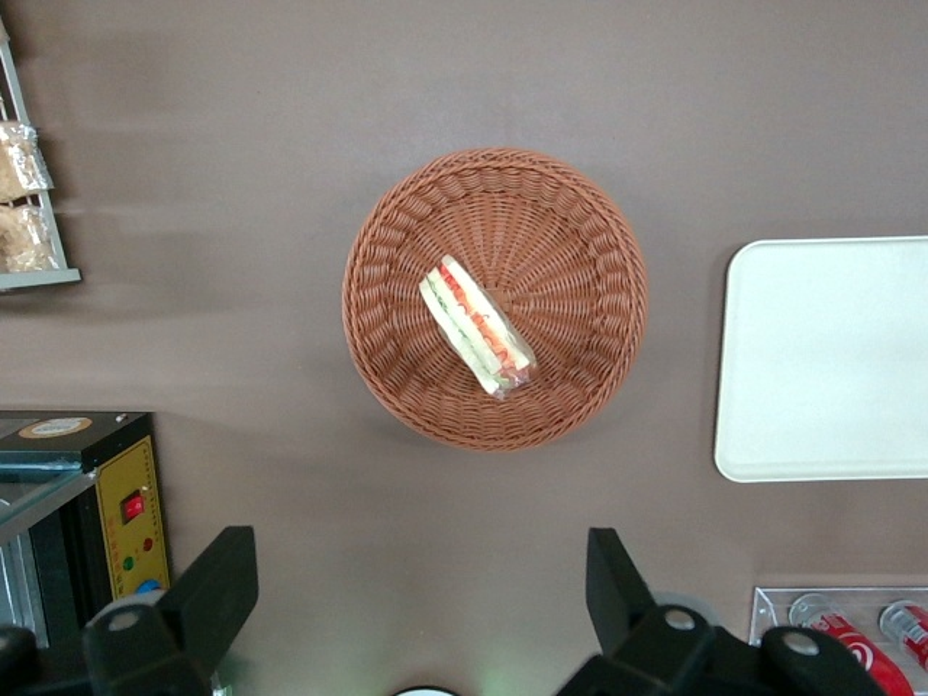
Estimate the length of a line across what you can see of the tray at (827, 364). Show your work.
Actual size ≈ 26.9 cm
Opposite edges: (820, 239), (820, 480)
Size in pixels = 480 - 239 = 241 px
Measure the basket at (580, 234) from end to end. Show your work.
Actual size ≈ 29.2 cm
Opposite edges: (342, 299), (647, 299)
Size in pixels = 647 - 342 = 305 px
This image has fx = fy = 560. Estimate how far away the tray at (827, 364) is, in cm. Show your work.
Depth = focal length * actual size / size in pixels = 560 * 26.9 / 241 = 62.5 cm
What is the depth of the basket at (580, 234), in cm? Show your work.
Depth = focal length * actual size / size in pixels = 560 * 29.2 / 305 = 53.6 cm
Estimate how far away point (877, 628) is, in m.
0.669
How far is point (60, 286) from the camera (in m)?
0.599
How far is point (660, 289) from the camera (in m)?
0.591
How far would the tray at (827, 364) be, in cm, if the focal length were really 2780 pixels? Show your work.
Depth = focal length * actual size / size in pixels = 2780 * 26.9 / 241 = 310.3 cm
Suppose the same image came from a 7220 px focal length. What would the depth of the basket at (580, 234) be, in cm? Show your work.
Depth = focal length * actual size / size in pixels = 7220 * 29.2 / 305 = 691.2 cm
